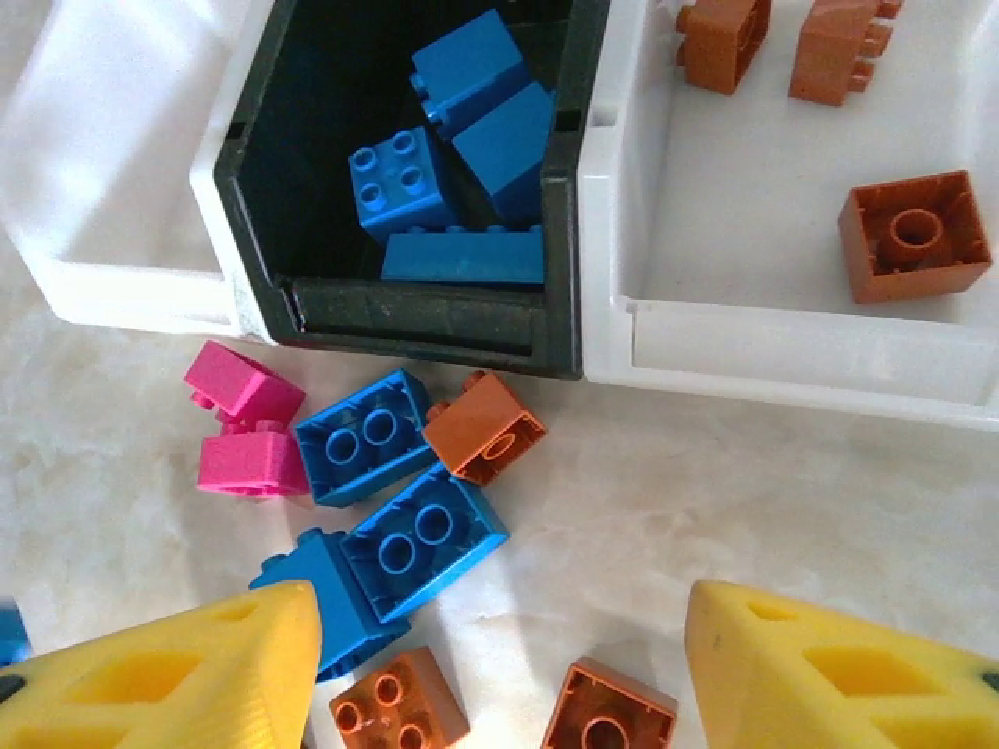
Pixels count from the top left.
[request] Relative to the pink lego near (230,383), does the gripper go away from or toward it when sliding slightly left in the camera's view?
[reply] Toward.
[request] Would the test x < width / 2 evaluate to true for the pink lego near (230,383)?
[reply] Yes.
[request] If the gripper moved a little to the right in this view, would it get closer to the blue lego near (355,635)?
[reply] No.
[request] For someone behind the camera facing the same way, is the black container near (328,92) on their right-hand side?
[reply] No.
